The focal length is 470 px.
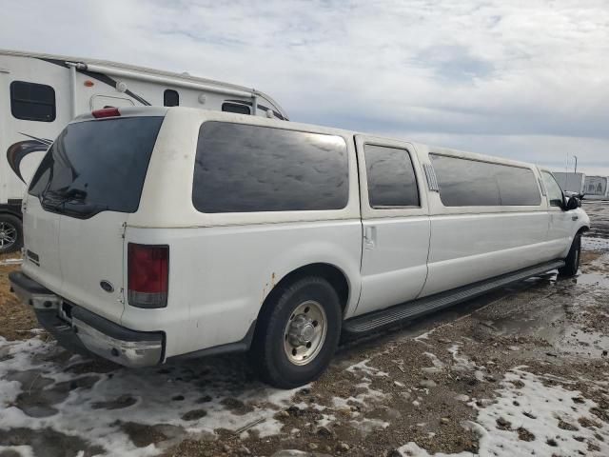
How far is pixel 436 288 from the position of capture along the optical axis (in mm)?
4914

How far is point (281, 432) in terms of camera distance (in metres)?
2.96

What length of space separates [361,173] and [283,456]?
7.20ft

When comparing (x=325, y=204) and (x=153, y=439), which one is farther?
(x=325, y=204)

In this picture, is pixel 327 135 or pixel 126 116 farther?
pixel 327 135

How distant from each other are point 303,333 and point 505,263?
3.61 metres

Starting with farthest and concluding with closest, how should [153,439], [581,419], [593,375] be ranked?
[593,375] → [581,419] → [153,439]

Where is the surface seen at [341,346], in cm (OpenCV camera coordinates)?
(35, 111, 445)

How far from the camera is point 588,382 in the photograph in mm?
3975

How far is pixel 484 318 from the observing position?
5.64 meters

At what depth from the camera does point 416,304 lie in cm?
469

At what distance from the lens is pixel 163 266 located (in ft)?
8.65

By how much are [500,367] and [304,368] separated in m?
1.84

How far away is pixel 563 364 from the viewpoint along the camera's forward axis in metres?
4.36

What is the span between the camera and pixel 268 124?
131 inches

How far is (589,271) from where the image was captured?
8.86 m

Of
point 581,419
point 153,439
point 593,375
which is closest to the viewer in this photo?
point 153,439

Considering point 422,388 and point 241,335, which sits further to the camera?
point 422,388

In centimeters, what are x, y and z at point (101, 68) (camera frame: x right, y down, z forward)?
(-326, -258, 758)

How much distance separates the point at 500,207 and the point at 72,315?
15.6ft

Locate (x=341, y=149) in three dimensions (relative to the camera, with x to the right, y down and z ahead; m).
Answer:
(0.29, -0.64, 3.79)

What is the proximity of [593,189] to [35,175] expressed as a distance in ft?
211

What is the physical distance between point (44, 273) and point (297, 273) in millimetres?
1829
